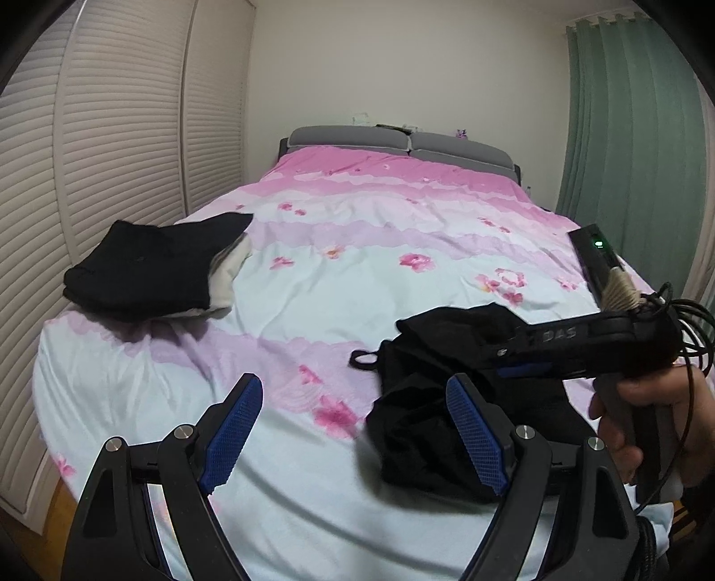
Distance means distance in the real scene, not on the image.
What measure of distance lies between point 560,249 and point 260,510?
89.5 cm

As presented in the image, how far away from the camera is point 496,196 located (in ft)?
3.888

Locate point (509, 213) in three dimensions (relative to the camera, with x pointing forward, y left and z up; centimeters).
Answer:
(90.7, -60.9, 35.4)

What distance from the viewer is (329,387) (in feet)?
0.872

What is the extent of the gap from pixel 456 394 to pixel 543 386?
0.278 m

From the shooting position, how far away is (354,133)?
175.4 centimetres

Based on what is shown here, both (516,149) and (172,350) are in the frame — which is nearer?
(172,350)

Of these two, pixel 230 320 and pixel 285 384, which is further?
pixel 230 320

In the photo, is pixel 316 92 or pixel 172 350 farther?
pixel 316 92

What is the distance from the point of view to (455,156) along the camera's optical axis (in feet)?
5.711

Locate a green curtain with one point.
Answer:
(626,134)

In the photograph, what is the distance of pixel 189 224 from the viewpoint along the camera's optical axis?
1.389 ft

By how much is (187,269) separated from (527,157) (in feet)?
8.767

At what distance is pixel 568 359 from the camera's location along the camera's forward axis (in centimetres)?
18.1

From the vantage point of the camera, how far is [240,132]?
1.871 metres

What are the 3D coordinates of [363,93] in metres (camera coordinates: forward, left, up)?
(1.757, -0.081, 1.713)

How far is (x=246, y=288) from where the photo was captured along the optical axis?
1.374ft

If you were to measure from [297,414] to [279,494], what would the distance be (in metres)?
0.078
